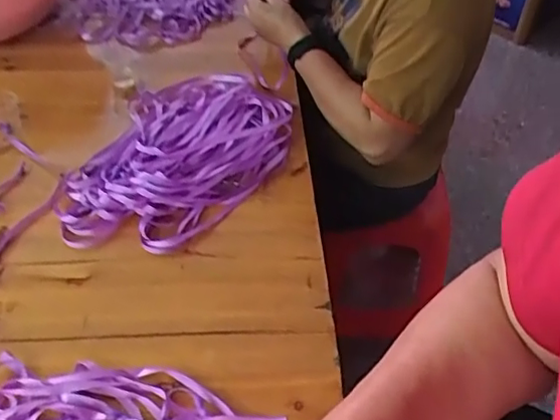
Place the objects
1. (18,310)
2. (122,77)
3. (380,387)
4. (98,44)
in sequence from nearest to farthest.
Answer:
(380,387) < (18,310) < (122,77) < (98,44)

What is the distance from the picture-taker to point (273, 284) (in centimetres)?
76.4

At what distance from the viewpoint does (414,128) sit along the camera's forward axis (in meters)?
0.902

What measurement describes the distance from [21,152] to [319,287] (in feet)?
1.657

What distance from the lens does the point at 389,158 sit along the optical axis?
0.951 m

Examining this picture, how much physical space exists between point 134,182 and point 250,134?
0.202m

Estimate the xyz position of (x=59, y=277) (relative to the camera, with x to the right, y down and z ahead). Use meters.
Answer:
(-0.271, 0.084, 0.752)

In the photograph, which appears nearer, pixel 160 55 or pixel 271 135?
pixel 271 135

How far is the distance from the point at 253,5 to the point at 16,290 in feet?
1.976

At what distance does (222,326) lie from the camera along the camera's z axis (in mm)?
721

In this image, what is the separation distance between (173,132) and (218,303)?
31.5 centimetres

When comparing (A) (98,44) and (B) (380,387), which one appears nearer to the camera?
(B) (380,387)

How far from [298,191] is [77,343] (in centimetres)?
36.5

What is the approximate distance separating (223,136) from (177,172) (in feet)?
0.333

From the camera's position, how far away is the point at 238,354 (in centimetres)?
69.1

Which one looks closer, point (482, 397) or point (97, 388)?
point (482, 397)

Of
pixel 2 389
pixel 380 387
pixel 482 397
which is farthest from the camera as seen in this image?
pixel 2 389

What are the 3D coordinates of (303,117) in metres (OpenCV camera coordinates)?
(0.041, -0.164, 1.057)

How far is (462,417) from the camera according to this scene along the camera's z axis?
329 millimetres

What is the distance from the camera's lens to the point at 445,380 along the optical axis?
320 mm

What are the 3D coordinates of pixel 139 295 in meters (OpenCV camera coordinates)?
(-0.171, 0.105, 0.738)

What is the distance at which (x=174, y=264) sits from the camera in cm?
77.2

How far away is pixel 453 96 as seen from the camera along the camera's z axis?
0.827 meters
